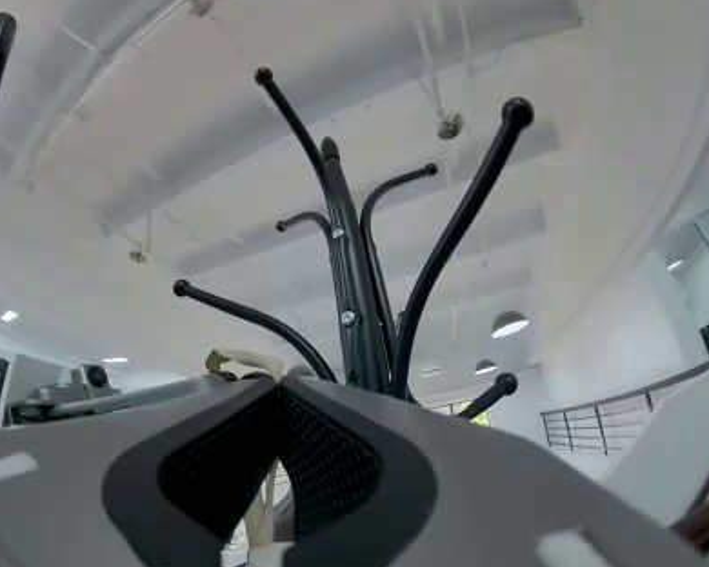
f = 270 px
please estimate depth for the point at [166, 173]
(Unit: cm) Answer: 213
quick q: the point at [200, 95] farther from cam than the point at [500, 211]? Yes or no? Answer: no
whether the point at [495, 77] is farther from the viewer than the point at [420, 351]
Yes or no? Answer: no
Ranking the point at [288, 69] and the point at [142, 208] by distance from the camera, which comes out farther? Answer: point at [142, 208]
